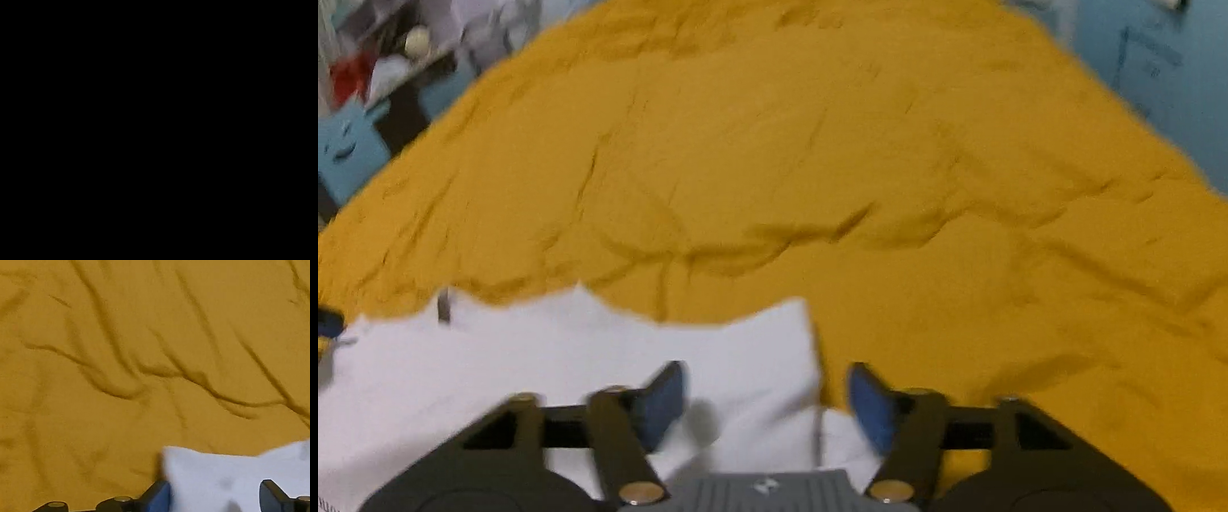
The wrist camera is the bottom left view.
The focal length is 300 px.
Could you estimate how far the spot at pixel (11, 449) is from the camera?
13.3 cm

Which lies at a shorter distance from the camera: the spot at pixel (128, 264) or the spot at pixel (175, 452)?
the spot at pixel (175, 452)

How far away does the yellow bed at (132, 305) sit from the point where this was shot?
20.9 cm

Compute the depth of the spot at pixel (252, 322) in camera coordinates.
27.3 cm

